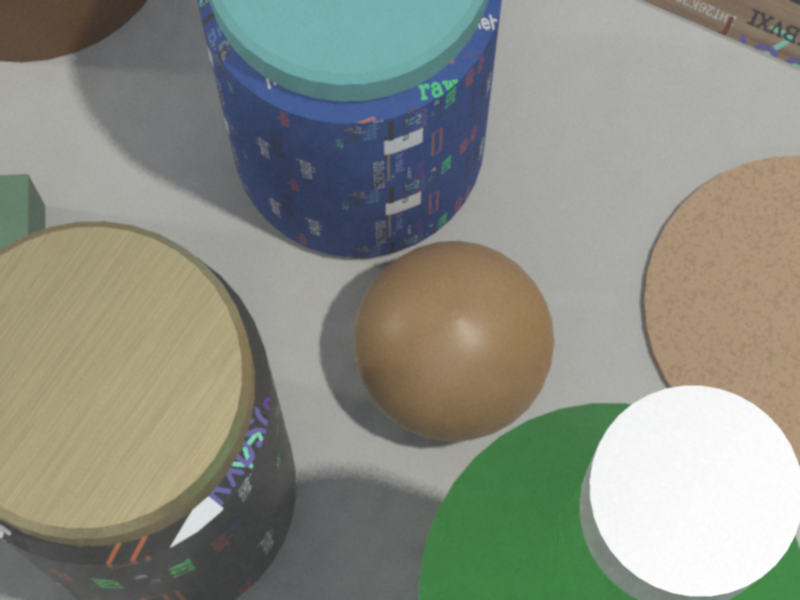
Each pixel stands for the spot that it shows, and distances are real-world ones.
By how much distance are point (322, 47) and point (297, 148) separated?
4.7cm

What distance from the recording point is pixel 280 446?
20.01 inches

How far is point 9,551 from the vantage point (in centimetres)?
58.5

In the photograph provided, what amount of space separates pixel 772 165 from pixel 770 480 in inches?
13.32

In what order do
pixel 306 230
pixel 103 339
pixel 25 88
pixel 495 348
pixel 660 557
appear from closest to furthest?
pixel 660 557
pixel 103 339
pixel 495 348
pixel 306 230
pixel 25 88

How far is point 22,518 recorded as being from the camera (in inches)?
17.31

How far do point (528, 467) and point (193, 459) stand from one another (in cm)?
9.6

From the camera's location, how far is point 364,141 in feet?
1.656

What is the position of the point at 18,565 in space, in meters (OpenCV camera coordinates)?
(-0.110, 0.077, 0.584)

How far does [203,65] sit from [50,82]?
0.155 feet

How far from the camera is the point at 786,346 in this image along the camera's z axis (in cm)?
59.7

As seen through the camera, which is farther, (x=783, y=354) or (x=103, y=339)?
(x=783, y=354)

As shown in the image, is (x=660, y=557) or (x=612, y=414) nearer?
(x=660, y=557)

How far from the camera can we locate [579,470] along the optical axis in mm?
358

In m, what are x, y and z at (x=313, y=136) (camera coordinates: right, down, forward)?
(-0.022, -0.041, 0.504)

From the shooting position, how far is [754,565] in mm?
283

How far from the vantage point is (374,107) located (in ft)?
1.608
